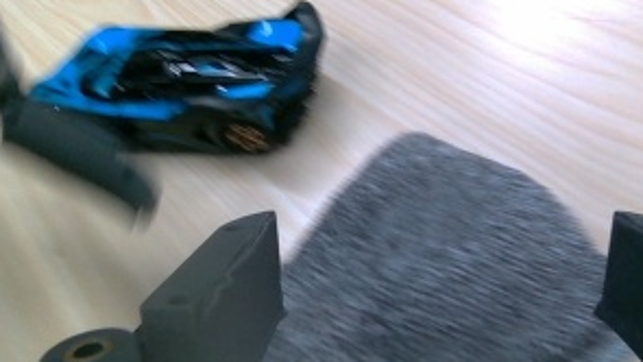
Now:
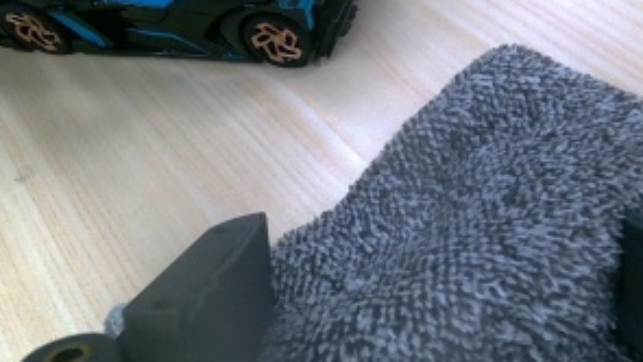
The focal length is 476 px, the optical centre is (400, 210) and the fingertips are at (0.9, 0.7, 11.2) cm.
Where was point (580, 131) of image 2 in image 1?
[455, 194]
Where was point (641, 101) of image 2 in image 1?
[497, 169]
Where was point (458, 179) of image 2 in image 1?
[373, 234]
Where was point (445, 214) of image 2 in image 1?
[360, 259]
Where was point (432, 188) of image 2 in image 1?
[354, 241]
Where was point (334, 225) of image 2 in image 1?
[287, 272]
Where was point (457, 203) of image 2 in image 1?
[372, 251]
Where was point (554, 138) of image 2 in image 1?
[437, 200]
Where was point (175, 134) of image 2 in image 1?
[172, 210]
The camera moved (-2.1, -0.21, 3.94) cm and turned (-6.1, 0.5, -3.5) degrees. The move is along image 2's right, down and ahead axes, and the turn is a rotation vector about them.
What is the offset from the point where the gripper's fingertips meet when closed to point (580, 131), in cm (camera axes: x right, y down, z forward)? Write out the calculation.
In image 1: (455, 194)
Lens distortion: small
With the camera's turn undone = (455, 194) rotated by (6.1, -0.5, 3.5) degrees = (454, 146)
Parallax in x = 454 - 580 = -126 px
Pixels from centre = 454 - 400 = 54 px
Depth = (focal length · move right - pixels from centre · move ahead) / parallax = (476 · (-2.1) - 54 · 3.94) / (-126) = (-999.6 - 212.76) / (-126) = -1212.36 / (-126) = 9.6 cm
Right of the camera = (x - centre x) · depth / focal length = (580 - 400) · 9.6 / 476 = 3.6 cm
Down from the camera = (y - centre y) · depth / focal length = (131 - 210) · 9.6 / 476 = -1.6 cm
From the fingertips = (right, down, depth) - fingertips = (3.6, -1.6, 9.6) - (0.9, 0.7, 11.2) = (2.7, -2.3, -1.6) cm
If I closed now, would that point be between the fingertips? no
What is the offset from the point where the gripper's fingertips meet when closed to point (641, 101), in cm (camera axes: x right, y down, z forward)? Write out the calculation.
In image 1: (497, 169)
Lens distortion: small
With the camera's turn undone = (497, 169) rotated by (6.1, -0.5, 3.5) degrees = (498, 123)
Parallax in x = 498 - 641 = -143 px
Pixels from centre = 498 - 400 = 98 px
Depth = (focal length · move right - pixels from centre · move ahead) / parallax = (476 · (-2.1) - 98 · 3.94) / (-143) = (-999.6 - 386.12) / (-143) = -1385.72 / (-143) = 9.7 cm
Right of the camera = (x - centre x) · depth / focal length = (641 - 400) · 9.7 / 476 = 4.9 cm
Down from the camera = (y - centre y) · depth / focal length = (101 - 210) · 9.7 / 476 = -2.2 cm
From the fingertips = (right, down, depth) - fingertips = (4.9, -2.2, 9.7) - (0.9, 0.7, 11.2) = (4.0, -2.9, -1.5) cm
If I closed now, would that point be between the fingertips? no
